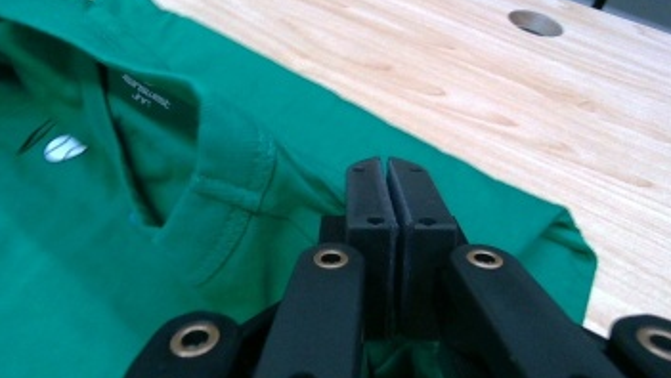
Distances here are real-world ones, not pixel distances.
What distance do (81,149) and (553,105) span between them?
287mm

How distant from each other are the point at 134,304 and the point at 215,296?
0.031 meters

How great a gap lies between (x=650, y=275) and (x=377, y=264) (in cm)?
18.6

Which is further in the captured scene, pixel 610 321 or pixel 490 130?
pixel 490 130

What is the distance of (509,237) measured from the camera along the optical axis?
18.8cm

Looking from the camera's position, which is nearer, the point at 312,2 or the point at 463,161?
the point at 463,161

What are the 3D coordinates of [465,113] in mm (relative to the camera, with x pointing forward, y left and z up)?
(265, -84, 49)

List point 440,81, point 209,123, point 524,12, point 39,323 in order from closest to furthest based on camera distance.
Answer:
point 209,123
point 39,323
point 440,81
point 524,12

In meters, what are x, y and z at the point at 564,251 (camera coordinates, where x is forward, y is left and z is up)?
(0.195, -0.108, -0.029)

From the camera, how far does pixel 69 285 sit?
155 millimetres

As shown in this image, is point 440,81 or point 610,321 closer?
point 610,321

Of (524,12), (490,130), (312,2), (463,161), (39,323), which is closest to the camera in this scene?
(39,323)

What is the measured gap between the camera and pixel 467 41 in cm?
33.1

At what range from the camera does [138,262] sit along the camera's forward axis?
167 millimetres

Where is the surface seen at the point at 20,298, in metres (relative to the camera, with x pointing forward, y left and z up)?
(0.147, 0.110, -0.038)

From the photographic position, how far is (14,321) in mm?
138

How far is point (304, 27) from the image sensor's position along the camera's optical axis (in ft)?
1.031

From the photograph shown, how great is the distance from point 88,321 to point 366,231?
118 millimetres

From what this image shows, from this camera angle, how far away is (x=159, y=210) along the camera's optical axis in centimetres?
17.8

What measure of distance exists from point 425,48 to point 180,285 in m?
0.247

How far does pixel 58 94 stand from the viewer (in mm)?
198

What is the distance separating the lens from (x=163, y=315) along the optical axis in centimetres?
15.0

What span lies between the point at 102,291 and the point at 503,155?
0.696 ft
